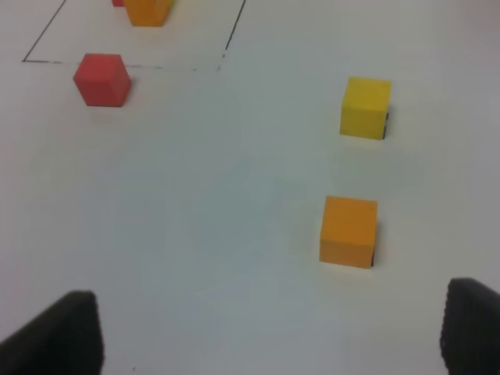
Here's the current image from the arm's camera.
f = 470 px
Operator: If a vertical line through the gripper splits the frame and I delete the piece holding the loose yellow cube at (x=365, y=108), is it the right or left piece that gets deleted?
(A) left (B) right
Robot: (B)
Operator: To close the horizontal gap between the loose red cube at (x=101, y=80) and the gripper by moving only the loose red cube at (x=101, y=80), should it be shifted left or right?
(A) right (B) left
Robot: (A)
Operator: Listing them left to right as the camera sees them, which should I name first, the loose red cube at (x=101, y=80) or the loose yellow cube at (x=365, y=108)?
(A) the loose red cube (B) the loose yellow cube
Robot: (A)
